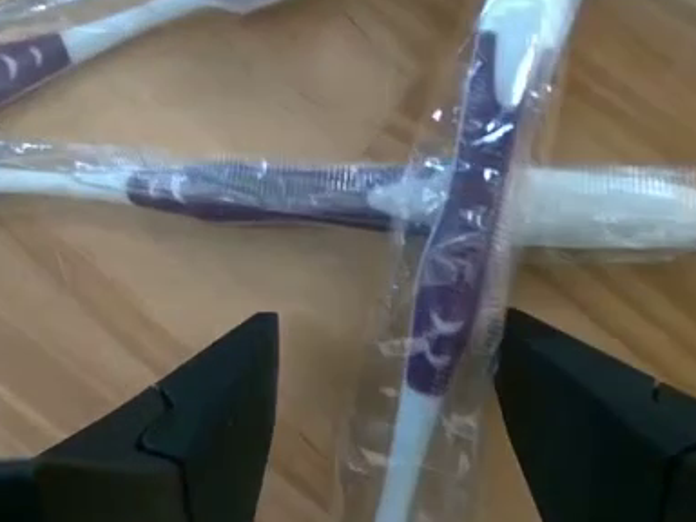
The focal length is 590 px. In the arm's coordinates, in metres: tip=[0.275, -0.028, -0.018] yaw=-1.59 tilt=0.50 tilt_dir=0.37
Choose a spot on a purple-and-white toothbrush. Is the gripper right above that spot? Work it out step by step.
Purple-and-white toothbrush: pixel (446, 312)
Going straight down, the gripper lands at: (396, 330)
Offset right in the image: about 0.010 m
Offset up in the image: about 0.003 m
Image right, in the arm's axes = (cos(yaw), sin(yaw)) = (cos(-1.59), sin(-1.59)) = (-0.019, -1.000)
Image up, in the arm's axes = (-sin(yaw), cos(yaw)) = (1.000, -0.019)
Move = offset right * image right + offset up * image up = 0.010 * (-0.019, -1.000) + 0.003 * (1.000, -0.019) = (0.003, -0.010) m
Goal = tip + move = (0.275, -0.028) + (0.003, -0.010) = (0.278, -0.038) m
Distance to move = sqrt(0.003^2 + (-0.010)^2) = 0.010 m
Lined up (within 0.02 m)? 0.010 < 0.02, so yes
